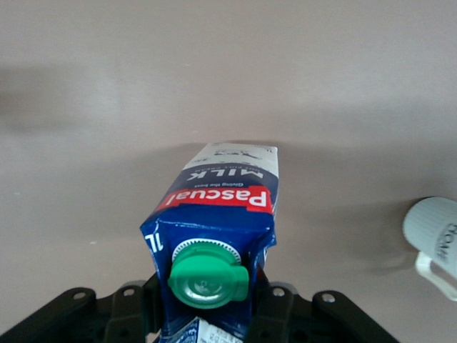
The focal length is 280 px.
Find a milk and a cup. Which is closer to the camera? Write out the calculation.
Milk: at (214, 206), depth ≈ 13.3 cm
Cup: at (435, 232), depth ≈ 32.1 cm
Depths: 13.3 < 32.1
Closer: milk
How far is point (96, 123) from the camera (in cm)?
33.9
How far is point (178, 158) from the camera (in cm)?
35.1
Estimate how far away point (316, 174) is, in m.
0.360
